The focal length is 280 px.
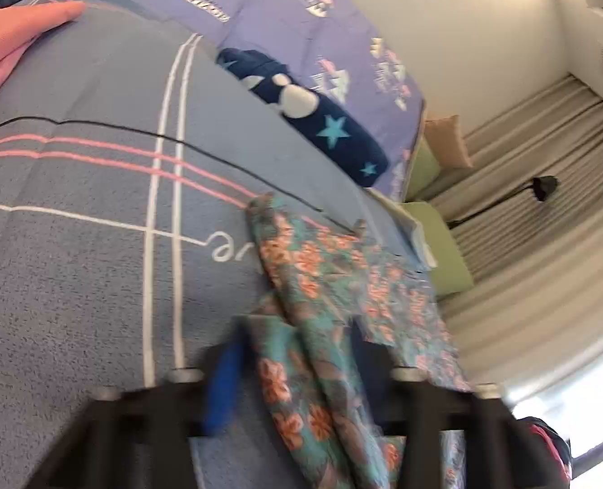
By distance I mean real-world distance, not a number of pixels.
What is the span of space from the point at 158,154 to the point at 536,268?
1630mm

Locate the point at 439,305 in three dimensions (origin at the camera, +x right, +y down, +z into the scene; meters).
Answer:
(0.774, 0.336, 1.394)

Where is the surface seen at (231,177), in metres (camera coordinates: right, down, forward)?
(-0.046, -0.045, 0.177)

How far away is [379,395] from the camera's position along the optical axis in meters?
0.072

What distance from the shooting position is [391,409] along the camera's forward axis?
2.57 inches

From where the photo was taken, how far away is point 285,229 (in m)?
0.172

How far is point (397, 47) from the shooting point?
1071 mm

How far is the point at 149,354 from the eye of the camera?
8.3cm

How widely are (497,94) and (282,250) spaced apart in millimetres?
2009

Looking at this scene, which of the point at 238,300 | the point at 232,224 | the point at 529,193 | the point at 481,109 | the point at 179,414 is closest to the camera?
the point at 179,414

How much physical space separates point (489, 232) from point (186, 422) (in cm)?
165.5

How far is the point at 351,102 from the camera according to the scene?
0.912 m

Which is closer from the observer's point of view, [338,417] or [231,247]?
[338,417]

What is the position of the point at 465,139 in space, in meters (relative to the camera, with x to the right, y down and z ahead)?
(1.126, -0.727, 1.570)

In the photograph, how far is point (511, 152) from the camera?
4.283 ft

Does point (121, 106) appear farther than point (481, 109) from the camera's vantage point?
No

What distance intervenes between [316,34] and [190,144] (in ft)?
2.907

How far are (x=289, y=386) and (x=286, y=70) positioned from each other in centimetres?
47.9

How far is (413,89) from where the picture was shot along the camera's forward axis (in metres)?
1.212

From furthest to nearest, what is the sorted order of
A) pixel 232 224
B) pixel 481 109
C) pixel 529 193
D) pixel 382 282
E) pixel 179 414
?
pixel 481 109 > pixel 529 193 > pixel 382 282 > pixel 232 224 > pixel 179 414

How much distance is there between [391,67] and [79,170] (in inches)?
53.55

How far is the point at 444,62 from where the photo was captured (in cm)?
114.0

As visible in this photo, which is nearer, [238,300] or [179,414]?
[179,414]
